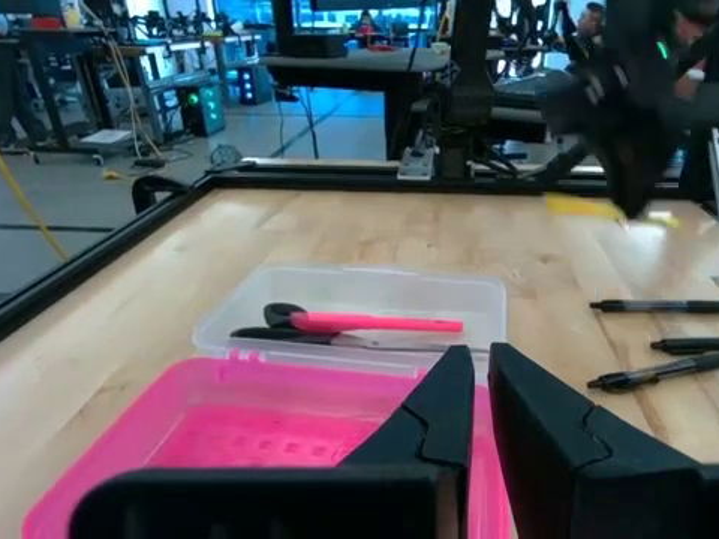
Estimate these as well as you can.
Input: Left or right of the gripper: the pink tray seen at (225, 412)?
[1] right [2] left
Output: 2
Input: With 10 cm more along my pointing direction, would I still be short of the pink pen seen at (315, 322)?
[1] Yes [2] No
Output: 1
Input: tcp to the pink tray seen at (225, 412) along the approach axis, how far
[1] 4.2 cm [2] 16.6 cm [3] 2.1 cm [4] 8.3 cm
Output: 2
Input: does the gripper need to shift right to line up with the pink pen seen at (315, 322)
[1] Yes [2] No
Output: 2
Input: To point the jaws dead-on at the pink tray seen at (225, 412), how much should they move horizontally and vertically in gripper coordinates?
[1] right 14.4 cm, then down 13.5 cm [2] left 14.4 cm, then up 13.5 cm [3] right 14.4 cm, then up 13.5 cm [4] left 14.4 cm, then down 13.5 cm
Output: 4
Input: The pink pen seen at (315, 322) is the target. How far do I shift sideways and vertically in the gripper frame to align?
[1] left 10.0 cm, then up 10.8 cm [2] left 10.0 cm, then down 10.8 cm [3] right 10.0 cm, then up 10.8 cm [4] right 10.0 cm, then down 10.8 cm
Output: 2
